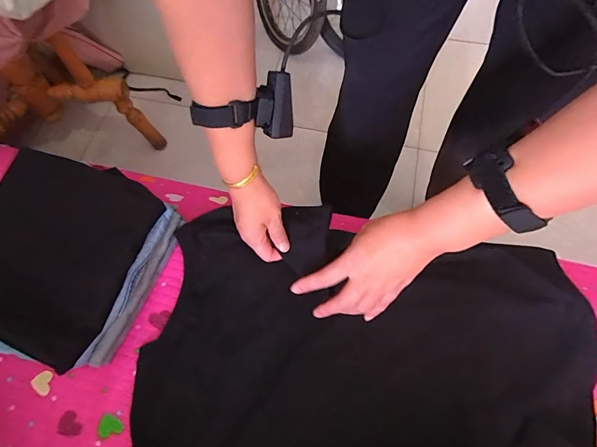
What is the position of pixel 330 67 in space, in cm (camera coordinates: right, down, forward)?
(10.7, -54.0, 126.5)

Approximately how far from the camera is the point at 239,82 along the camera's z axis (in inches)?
13.93

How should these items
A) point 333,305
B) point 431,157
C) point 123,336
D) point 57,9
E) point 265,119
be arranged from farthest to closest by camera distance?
point 431,157 → point 57,9 → point 123,336 → point 333,305 → point 265,119

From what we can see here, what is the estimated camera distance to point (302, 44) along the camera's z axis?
3.825 ft

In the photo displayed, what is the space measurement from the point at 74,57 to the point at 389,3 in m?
0.772

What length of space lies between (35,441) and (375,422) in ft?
1.455

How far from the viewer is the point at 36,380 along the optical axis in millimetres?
470

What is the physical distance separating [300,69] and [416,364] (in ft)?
3.451

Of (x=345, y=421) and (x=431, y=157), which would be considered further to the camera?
(x=431, y=157)

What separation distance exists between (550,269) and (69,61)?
3.533 ft

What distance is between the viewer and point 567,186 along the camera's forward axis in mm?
276

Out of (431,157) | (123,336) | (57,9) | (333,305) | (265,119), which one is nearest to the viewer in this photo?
(265,119)

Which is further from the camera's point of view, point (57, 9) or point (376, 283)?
point (57, 9)

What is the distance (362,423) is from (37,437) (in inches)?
16.73

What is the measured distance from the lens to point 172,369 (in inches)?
18.44

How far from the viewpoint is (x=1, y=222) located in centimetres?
44.4

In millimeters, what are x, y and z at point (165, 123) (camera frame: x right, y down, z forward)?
(-457, -340, 1191)

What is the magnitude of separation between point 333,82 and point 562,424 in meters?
1.113

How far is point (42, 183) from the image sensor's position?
0.468 metres

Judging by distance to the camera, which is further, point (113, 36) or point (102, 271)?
point (113, 36)

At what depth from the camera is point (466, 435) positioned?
1.498 ft

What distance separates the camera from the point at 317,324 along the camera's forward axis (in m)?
0.507

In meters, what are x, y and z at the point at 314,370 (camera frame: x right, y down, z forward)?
(0.019, 0.194, 0.481)
